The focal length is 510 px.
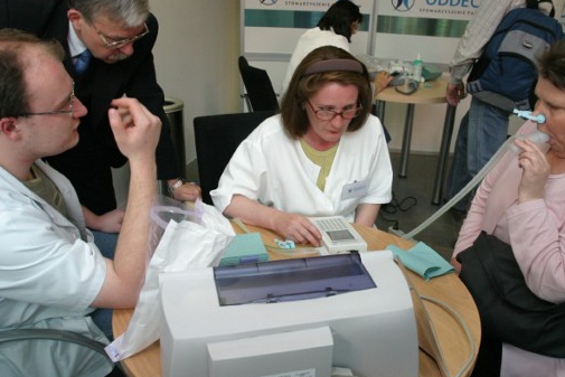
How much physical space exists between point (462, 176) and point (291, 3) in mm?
1911

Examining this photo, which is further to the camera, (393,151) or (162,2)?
(393,151)

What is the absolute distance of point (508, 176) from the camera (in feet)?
4.82

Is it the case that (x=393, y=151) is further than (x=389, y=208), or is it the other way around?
(x=393, y=151)

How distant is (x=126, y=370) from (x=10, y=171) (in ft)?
1.77

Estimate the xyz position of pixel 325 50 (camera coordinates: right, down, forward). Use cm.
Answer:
(14, -44, 163)

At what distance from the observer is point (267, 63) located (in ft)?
13.9

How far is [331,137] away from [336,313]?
951mm

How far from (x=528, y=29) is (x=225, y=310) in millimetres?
2471

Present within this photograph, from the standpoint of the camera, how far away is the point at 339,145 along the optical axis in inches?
67.6

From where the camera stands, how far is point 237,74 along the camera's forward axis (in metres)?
4.98

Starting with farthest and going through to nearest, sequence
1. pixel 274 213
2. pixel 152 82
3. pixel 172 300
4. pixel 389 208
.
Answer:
1. pixel 389 208
2. pixel 152 82
3. pixel 274 213
4. pixel 172 300

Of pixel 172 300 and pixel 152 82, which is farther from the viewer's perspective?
pixel 152 82

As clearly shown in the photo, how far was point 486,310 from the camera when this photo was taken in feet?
4.15

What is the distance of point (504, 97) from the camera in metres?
2.76

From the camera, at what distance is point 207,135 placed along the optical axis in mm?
1910

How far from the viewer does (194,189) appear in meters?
1.99

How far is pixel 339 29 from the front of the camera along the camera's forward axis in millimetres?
3315

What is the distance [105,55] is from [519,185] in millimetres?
1298

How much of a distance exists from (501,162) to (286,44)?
113 inches

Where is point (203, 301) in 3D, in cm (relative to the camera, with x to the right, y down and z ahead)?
(-12, 17, 78)

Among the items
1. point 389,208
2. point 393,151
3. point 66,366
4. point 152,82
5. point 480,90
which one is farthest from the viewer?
point 393,151

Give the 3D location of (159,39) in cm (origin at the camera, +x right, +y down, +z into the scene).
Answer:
(-79, -95, 330)
